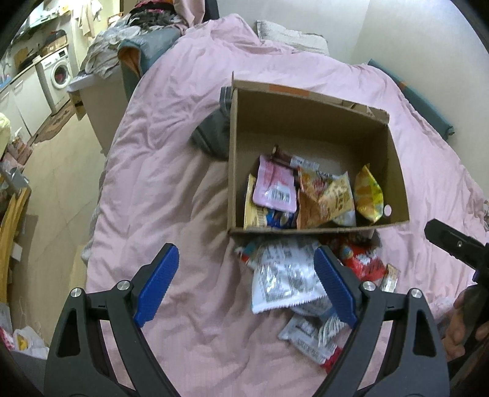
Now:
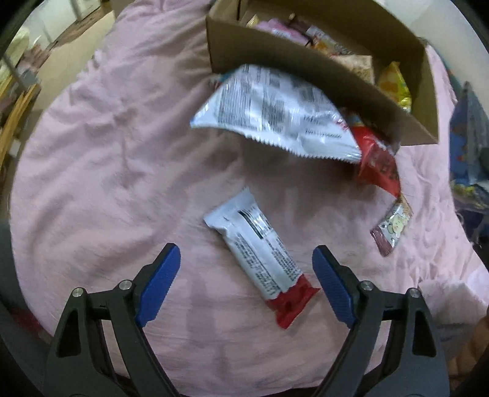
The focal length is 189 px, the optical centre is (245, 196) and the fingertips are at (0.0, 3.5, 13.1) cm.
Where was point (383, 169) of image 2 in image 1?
[371, 270]
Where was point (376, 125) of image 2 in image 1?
[360, 238]
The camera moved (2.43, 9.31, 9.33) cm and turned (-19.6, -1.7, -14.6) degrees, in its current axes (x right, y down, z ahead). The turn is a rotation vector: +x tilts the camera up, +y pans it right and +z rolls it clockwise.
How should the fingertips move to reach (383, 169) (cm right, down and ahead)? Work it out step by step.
Same point in image 1: (371, 270)
Lens distortion: too large to triangulate
Depth by eye ≈ 14.3 cm
Right of the camera ≈ 13.1 cm
Down from the camera ≈ -2.6 cm
Offset = (right, down, depth) - fingertips = (13.1, -2.6, 14.3) - (0.0, 3.5, 13.1) = (13.1, -6.1, 1.2) cm
Would the fingertips close on that exact spot? no
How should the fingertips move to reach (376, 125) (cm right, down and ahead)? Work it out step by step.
Same point in image 1: (360, 238)
Lens distortion: too large to triangulate
Depth by eye ≈ 16.4 cm
Right of the camera ≈ 14.8 cm
Down from the camera ≈ -7.9 cm
Offset = (right, down, depth) - fingertips = (14.8, -7.9, 16.4) - (0.0, 3.5, 13.1) = (14.8, -11.4, 3.3) cm
Would the fingertips close on that exact spot? no
